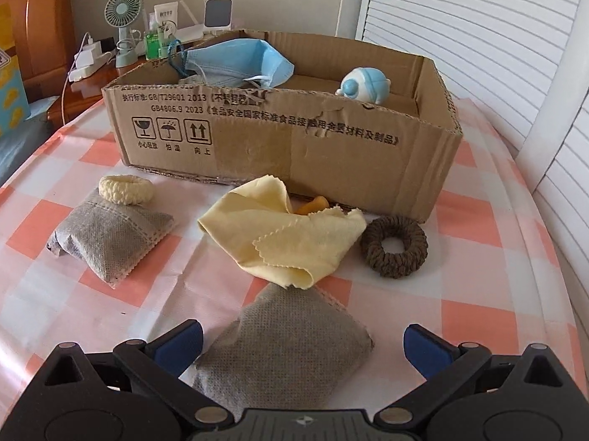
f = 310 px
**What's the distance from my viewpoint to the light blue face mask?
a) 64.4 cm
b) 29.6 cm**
b

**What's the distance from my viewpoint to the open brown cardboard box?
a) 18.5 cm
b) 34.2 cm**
a

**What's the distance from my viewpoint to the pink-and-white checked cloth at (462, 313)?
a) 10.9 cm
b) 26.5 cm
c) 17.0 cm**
c

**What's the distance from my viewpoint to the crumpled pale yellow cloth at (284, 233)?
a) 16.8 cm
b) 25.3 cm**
a

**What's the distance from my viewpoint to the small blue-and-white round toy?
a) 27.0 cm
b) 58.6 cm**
a

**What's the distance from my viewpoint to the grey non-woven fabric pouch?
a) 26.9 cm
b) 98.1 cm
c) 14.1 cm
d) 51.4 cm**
c

